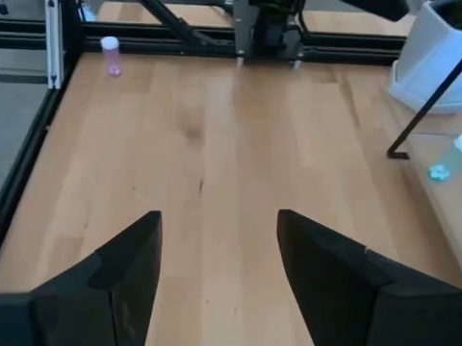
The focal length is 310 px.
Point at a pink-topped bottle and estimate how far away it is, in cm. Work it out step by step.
Position in the image: (110, 42)
Edges: (109, 36), (112, 76)
Span in pixels = sqrt((112 - 109)^2 + (76 - 36)^2) = 40 px
Physical span: about 6.8 cm
Depth = focal length * physical span / span in pixels = 310 * 6.8 / 40 = 52.7 cm
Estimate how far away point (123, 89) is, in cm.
53.2
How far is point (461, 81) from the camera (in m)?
0.452
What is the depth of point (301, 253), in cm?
9.2
